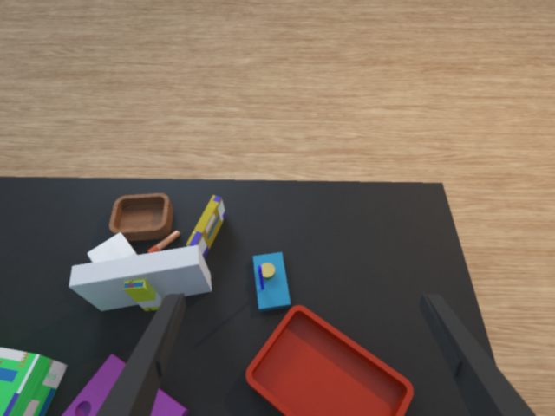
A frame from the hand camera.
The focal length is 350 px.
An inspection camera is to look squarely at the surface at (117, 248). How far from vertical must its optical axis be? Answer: 0 deg
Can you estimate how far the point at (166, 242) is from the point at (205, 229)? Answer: 0.064 m
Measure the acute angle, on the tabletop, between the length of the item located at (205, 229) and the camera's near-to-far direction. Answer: 20 deg
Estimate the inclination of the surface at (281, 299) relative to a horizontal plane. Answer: 0 deg
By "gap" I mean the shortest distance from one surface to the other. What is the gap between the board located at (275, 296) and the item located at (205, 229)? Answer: 0.059 m
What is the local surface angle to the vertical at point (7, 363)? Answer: 90 deg
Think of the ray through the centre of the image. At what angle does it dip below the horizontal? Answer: 56 deg
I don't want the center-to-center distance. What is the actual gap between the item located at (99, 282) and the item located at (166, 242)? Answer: 0.036 m
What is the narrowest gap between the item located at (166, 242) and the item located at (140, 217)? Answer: 0.006 m
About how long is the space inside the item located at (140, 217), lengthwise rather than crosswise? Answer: 0.062 m
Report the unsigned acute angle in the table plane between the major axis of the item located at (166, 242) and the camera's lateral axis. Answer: 43 deg
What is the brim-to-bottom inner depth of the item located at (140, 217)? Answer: 0.017 m
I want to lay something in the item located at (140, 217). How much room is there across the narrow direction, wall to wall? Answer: 0.048 m
